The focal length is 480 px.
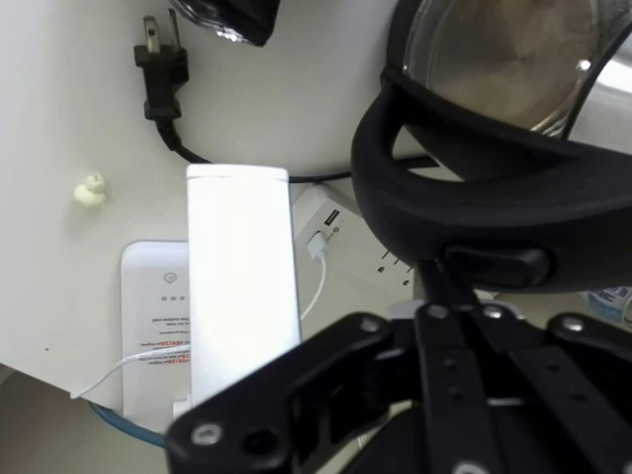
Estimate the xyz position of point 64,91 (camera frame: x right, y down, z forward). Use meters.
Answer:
(-0.139, -0.081, 0.278)

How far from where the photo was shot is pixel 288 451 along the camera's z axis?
0.287 ft

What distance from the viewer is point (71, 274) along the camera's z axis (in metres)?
0.339

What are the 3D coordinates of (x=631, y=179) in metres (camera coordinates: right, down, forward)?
(0.099, -0.018, 0.147)

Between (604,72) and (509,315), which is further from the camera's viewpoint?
(604,72)

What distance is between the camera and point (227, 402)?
9.4 cm

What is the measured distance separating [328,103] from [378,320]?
22.2 centimetres

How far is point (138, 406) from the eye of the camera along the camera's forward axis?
40.3 cm

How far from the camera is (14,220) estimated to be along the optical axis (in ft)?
1.017

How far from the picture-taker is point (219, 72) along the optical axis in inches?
11.42

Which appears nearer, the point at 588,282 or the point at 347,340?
the point at 347,340

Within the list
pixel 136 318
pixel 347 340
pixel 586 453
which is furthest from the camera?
pixel 136 318

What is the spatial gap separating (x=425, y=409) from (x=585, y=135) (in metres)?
0.132

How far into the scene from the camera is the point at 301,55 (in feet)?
0.971

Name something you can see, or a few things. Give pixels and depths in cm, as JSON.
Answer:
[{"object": "black button", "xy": [501, 265], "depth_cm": 15.9}, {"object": "kettle", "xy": [580, 187], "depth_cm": 15.2}]

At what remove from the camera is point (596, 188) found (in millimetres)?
150

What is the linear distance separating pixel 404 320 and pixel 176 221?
23.9 cm

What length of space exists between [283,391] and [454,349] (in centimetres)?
3.7
